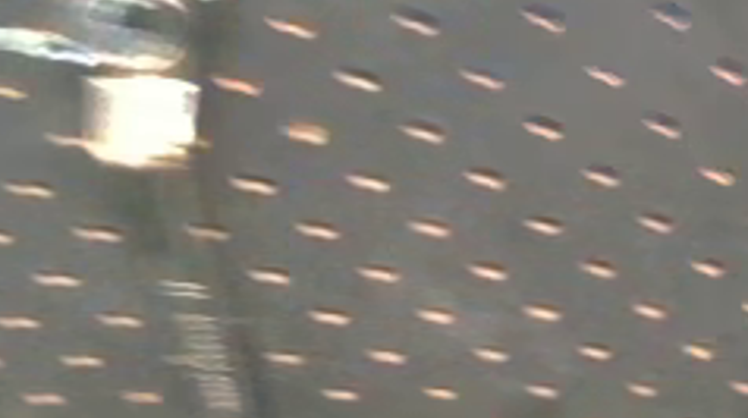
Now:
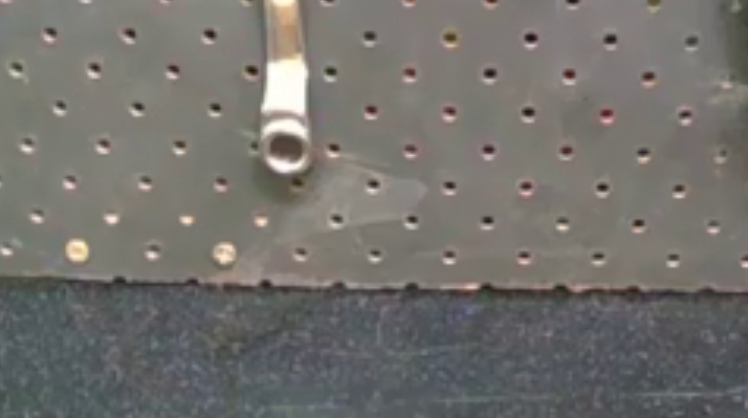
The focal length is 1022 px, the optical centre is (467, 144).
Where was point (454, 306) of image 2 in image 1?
out of view
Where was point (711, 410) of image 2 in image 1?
out of view
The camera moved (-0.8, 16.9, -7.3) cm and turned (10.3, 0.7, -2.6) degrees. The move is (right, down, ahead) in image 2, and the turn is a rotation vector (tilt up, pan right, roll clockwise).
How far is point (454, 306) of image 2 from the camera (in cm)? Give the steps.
In image 1: out of view, so can't triangulate
Depth ≈ 35.5 cm
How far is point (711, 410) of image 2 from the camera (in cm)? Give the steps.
In image 1: out of view, so can't triangulate
Depth ≈ 31.1 cm
